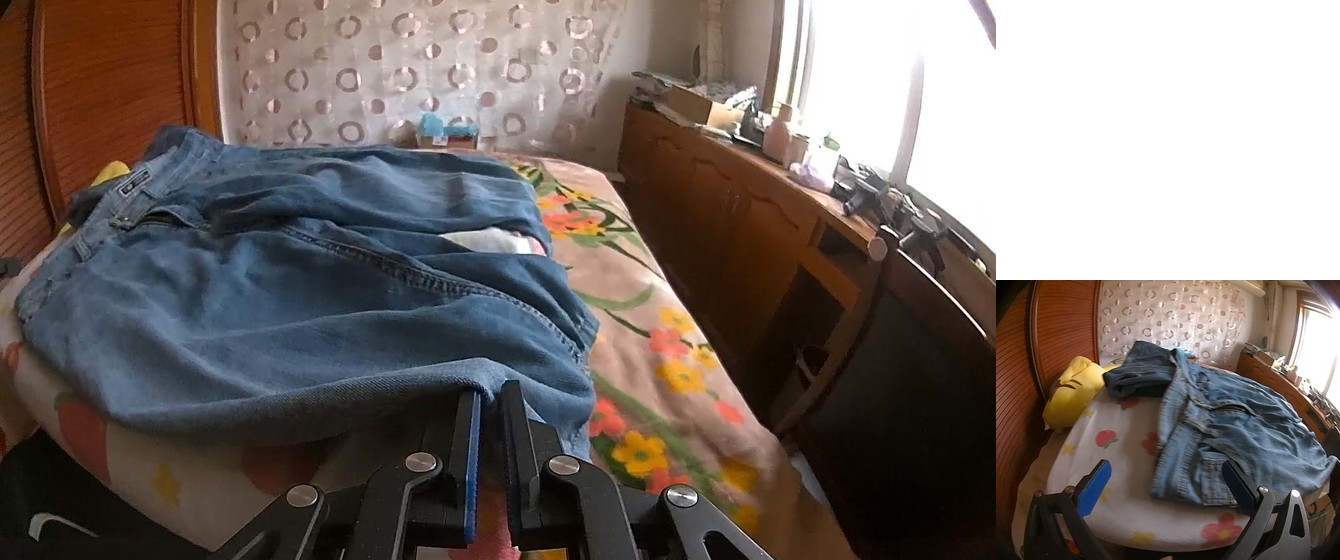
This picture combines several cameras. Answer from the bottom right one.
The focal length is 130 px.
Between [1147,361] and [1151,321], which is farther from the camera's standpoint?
[1151,321]

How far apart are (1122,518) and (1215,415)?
217 millimetres

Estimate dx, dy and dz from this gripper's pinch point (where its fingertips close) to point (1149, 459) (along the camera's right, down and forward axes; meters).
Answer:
(-0.023, 0.013, 0.034)

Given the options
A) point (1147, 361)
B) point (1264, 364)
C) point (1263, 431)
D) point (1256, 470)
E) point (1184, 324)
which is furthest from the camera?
point (1184, 324)

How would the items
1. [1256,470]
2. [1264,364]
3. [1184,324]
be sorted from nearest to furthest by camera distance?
[1256,470] < [1264,364] < [1184,324]

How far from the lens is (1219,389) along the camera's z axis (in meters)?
0.304

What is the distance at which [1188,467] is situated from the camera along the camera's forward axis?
0.496ft

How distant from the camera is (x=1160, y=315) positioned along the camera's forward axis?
1418 mm

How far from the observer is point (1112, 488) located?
12.8 centimetres

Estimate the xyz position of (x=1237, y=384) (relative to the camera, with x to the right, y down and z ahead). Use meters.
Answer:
(0.234, -0.127, 0.377)

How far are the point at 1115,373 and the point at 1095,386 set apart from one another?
1.113 feet

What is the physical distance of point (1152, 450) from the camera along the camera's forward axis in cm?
17.5

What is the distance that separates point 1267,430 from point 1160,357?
32.9 centimetres

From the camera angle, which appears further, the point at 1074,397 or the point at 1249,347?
the point at 1249,347

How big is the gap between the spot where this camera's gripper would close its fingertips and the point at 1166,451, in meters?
0.025

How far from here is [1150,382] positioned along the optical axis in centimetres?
23.7

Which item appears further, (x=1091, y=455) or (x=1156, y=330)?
(x=1156, y=330)

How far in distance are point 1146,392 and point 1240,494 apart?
0.772ft

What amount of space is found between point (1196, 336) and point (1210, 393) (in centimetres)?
189.5

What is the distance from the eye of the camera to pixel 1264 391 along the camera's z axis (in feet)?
1.213

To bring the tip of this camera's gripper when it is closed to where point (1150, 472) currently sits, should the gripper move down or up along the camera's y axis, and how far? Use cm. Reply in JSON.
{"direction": "down", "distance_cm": 2.5}

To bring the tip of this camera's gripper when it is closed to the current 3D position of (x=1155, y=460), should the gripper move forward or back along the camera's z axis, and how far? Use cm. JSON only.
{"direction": "forward", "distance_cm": 3.3}

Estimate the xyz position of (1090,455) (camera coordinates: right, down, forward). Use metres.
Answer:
(-0.103, 0.044, 0.153)

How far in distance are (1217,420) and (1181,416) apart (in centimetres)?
7.1

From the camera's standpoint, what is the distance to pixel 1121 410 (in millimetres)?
229

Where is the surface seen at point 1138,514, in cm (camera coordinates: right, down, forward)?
(-2.9, 9.5, 11.1)

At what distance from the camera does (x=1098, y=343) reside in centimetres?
159.2
